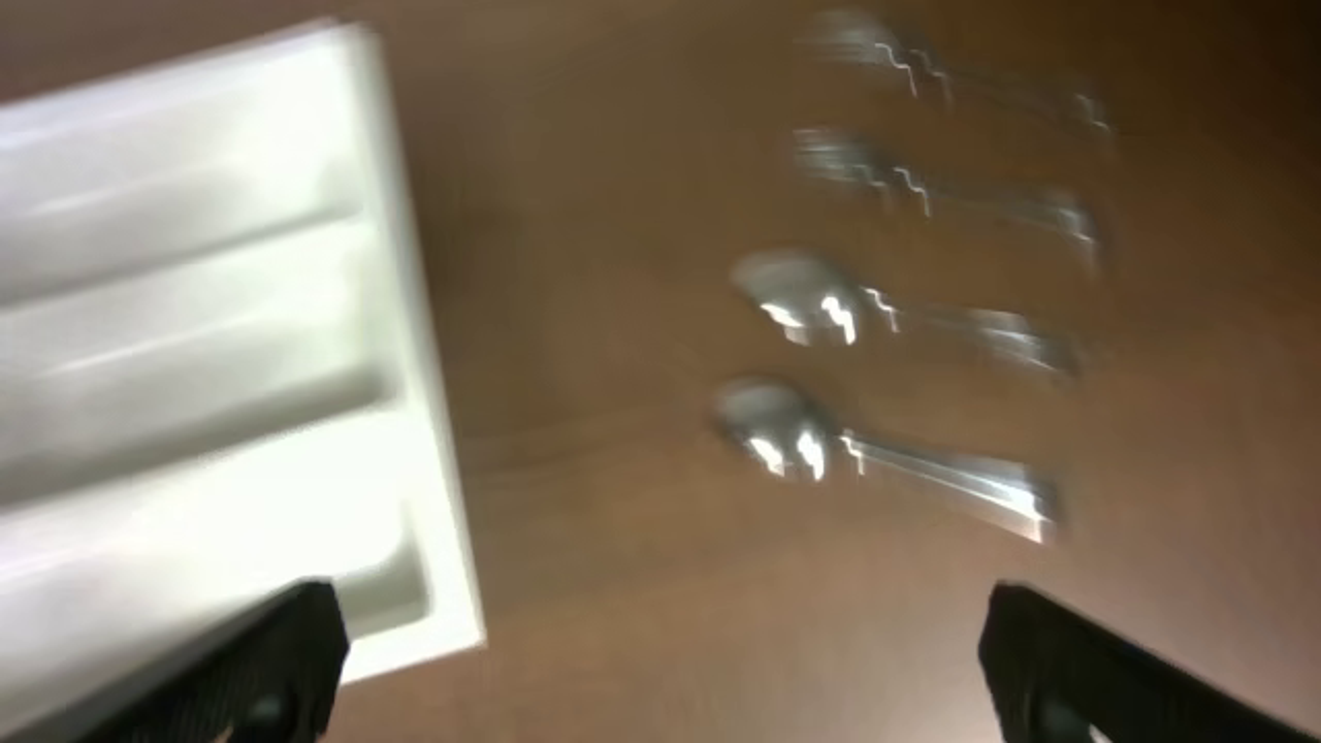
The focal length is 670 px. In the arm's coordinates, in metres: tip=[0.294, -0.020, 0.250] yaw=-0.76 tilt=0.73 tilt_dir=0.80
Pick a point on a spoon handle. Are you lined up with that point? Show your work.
Spoon handle: at (1002, 331)
Going straight down, the gripper lands at: (650, 587)
Error right in the image ≈ 0.197 m
Error up in the image ≈ 0.139 m
Image right, in the arm's axes = (cos(yaw), sin(yaw)) = (cos(-0.76), sin(-0.76)) = (0.725, -0.689)
Image up, in the arm's axes = (-sin(yaw), cos(yaw)) = (0.689, 0.725)
Move = error right × image right + error up × image up = 0.197 × (0.725, -0.689) + 0.139 × (0.689, 0.725) = (0.239, -0.035) m
Target = tip + move = (0.294, -0.020) + (0.239, -0.035) = (0.533, -0.055) m
Length of the move = √(0.239² + (-0.035)²) = 0.242 m
Lined up (within 0.02 m)? 0.242 ≥ 0.02, so no
